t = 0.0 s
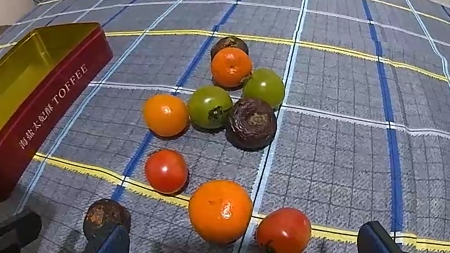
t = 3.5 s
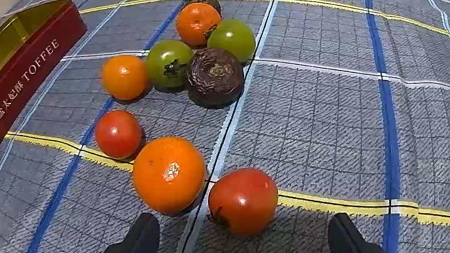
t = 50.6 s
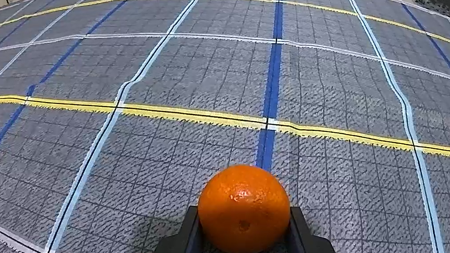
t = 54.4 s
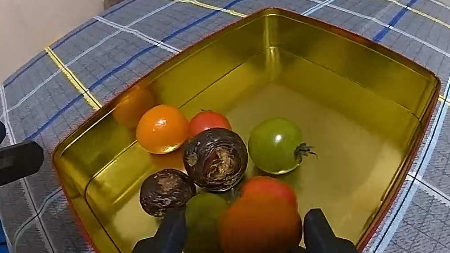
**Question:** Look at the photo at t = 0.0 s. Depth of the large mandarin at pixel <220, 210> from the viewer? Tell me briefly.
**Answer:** 153 mm, roughly.

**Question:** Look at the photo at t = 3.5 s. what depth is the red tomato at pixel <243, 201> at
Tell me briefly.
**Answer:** Around 119 mm.

